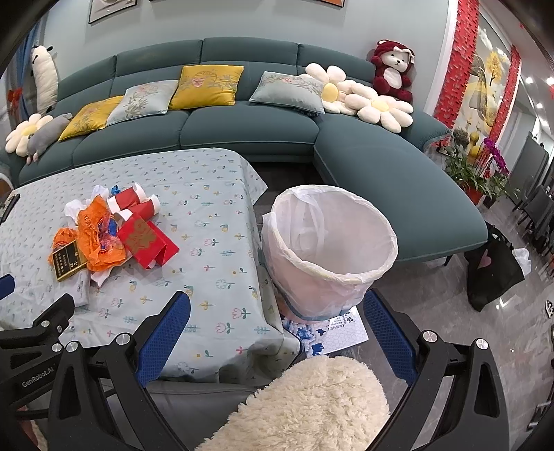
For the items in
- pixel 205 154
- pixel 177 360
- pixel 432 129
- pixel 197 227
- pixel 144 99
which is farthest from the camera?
pixel 432 129

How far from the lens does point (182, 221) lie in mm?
373

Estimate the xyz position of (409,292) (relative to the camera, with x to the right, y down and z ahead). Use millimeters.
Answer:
(602, 271, 828)

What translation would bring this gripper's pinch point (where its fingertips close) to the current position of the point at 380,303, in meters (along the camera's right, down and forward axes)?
(0.047, -0.004, -0.039)

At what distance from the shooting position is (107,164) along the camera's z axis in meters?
0.500

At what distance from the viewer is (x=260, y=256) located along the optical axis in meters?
0.417

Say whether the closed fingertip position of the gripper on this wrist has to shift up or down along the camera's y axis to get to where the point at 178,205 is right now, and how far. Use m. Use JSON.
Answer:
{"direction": "up", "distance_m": 0.092}

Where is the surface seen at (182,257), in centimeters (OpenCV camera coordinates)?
(-15.3, 3.9, 31.9)

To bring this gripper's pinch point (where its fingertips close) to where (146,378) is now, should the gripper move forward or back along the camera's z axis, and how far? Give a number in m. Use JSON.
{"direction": "back", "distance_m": 0.071}

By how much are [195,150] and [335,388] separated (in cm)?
65.0

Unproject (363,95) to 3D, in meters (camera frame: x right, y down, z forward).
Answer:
(0.603, -0.976, 1.208)

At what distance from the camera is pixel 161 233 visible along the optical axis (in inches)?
12.64

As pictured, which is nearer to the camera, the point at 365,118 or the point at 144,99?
the point at 144,99

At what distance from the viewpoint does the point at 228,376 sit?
0.241 meters

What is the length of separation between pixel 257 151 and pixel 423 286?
3.510ft

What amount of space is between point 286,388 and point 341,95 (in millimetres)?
1637

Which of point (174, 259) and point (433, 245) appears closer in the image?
point (174, 259)

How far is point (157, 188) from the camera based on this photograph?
43.1 cm

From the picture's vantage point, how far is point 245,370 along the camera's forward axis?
260mm

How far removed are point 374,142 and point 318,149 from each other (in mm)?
284

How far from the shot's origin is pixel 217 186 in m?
0.453

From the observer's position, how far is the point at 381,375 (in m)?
0.579

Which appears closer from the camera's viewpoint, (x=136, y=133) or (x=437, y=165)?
(x=136, y=133)

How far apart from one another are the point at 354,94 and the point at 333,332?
4.842 feet

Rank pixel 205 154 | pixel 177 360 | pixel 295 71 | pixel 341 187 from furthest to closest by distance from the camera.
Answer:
pixel 295 71
pixel 341 187
pixel 205 154
pixel 177 360

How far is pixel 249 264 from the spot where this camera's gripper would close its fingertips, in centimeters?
20.4

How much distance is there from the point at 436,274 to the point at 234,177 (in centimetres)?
111.6
